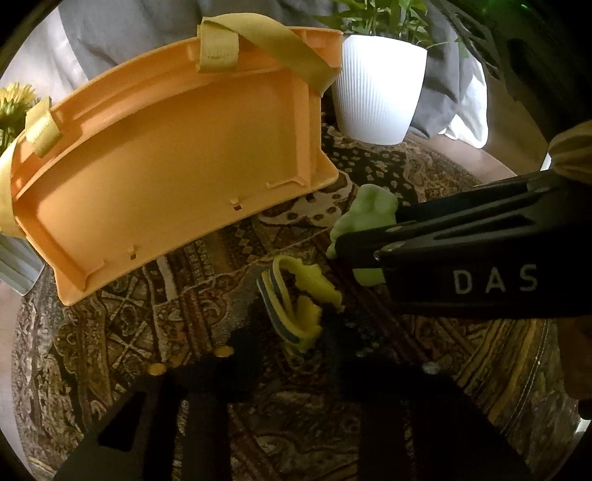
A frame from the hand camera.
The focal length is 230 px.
**Question:** Along the viewing direction, how far away is the patterned rug @ (148, 326)?
**Answer:** Approx. 12.7 cm.

**Question:** i need the depth for the spot at pixel (130, 329)
**Answer:** Approx. 12.4 cm.

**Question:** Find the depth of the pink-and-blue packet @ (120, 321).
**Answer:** I don't see the pink-and-blue packet anywhere in the frame.

